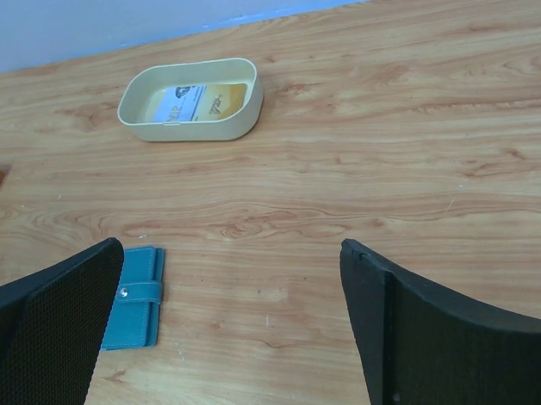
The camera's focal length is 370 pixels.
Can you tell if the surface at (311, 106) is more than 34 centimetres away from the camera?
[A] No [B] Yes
B
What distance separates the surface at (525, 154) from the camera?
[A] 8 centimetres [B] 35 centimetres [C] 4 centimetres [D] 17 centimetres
B
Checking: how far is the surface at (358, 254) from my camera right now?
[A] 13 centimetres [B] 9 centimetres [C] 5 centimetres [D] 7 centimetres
A
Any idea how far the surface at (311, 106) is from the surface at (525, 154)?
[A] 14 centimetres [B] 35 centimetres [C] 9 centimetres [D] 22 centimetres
D
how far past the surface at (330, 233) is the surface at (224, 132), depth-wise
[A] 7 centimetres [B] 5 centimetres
A
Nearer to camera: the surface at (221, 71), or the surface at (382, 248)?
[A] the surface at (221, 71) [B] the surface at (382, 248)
B
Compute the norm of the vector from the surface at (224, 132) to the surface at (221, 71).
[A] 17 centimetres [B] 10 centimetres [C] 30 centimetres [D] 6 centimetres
B
